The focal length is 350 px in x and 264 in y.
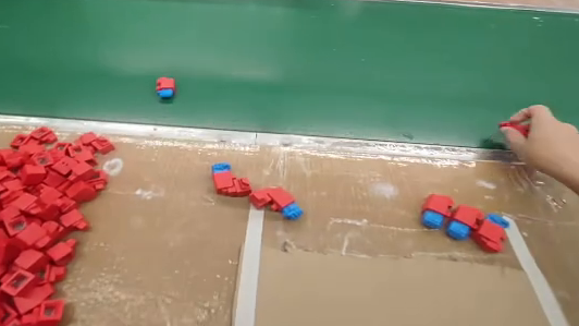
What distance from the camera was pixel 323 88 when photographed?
0.939 meters

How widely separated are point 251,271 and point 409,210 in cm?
19.0

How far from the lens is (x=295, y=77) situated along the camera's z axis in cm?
92.2

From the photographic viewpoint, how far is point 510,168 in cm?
48.4

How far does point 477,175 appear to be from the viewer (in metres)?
0.468

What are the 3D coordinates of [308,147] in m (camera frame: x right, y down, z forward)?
(0.024, -0.028, 0.463)

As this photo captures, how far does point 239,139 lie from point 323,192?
13.7cm

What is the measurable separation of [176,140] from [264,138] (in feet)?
0.375

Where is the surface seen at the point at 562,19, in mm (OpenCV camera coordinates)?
(717, -492, 873)

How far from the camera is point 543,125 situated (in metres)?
0.434

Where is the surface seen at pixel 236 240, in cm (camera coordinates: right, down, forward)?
(-5.4, 9.7, 37.6)

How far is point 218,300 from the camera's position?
0.344m

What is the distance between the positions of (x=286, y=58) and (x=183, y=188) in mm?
636

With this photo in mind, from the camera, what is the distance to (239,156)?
439 mm

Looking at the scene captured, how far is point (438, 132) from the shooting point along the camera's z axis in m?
1.000

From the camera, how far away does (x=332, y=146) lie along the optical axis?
18.57 inches
